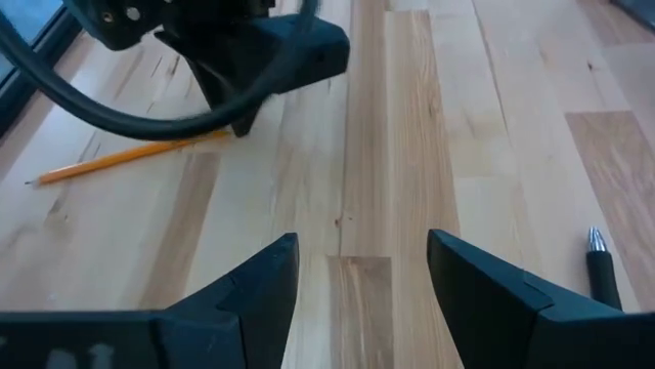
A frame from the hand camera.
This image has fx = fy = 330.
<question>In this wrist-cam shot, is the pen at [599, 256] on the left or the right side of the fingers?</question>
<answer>right</answer>
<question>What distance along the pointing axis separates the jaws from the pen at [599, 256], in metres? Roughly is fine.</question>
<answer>0.06</answer>
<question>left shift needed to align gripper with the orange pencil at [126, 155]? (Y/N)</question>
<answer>Y</answer>
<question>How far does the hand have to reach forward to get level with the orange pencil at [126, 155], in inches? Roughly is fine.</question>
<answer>7</answer>
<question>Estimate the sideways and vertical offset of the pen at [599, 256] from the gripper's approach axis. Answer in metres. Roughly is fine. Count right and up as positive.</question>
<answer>[0.14, -0.04]</answer>
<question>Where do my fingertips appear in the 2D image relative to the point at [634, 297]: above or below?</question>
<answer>above</answer>
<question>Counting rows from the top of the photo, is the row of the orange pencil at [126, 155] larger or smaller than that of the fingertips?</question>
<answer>smaller</answer>
